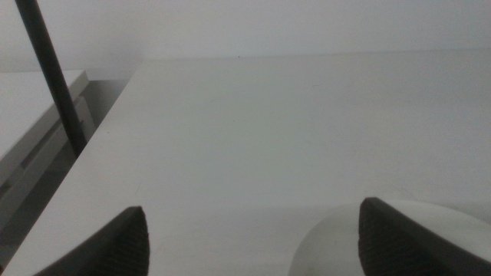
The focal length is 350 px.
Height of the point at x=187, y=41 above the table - 37 mm
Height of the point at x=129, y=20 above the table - 76 mm
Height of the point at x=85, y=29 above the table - 63 mm
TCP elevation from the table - 131 mm
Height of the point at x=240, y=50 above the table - 16 mm
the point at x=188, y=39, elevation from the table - 40 mm
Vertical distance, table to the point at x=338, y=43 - 23 mm
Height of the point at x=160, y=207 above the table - 0 mm
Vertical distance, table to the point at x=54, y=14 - 91 mm
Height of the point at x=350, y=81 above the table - 0 mm
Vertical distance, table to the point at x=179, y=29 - 57 mm
